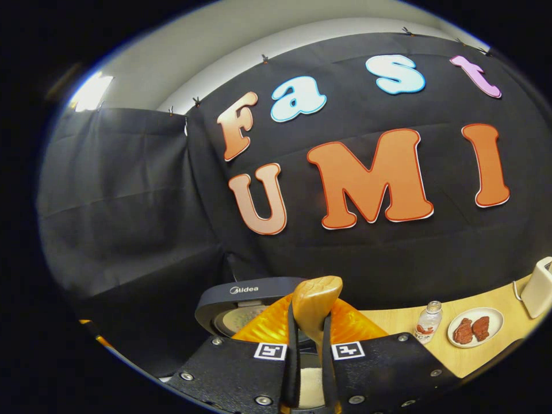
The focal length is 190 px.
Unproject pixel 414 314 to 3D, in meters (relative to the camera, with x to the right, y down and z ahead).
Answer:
(0.414, 0.391, 0.355)

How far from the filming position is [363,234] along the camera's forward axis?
1.618ft

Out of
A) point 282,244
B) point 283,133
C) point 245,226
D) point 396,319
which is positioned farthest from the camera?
point 245,226

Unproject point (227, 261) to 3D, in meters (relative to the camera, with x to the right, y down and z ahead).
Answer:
(-0.258, 0.311, 0.890)

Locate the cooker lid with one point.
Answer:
(242, 299)

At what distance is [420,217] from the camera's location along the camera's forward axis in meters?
0.393

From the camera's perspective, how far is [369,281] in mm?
497

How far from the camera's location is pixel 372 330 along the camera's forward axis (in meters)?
0.069

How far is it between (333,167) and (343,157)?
45 millimetres

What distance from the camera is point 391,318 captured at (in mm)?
391

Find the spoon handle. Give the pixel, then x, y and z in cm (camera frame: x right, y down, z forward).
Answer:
(314,305), at (2.0, 6.6, 9.3)

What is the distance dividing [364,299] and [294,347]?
60.7cm

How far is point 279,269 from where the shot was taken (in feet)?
2.273

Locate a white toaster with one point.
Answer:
(541,284)

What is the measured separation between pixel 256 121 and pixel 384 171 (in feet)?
1.679

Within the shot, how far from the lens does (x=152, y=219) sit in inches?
26.96

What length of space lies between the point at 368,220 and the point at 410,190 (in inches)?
6.28

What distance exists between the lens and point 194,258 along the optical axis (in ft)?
2.519

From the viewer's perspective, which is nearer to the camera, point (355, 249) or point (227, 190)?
point (355, 249)

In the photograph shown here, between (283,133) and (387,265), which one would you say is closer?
(387,265)
